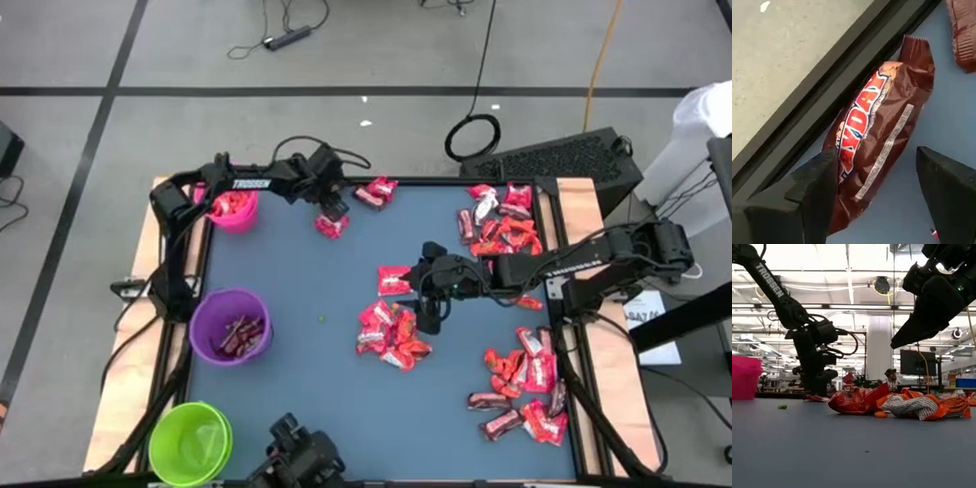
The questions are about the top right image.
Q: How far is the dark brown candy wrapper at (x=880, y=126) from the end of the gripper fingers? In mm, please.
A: 25
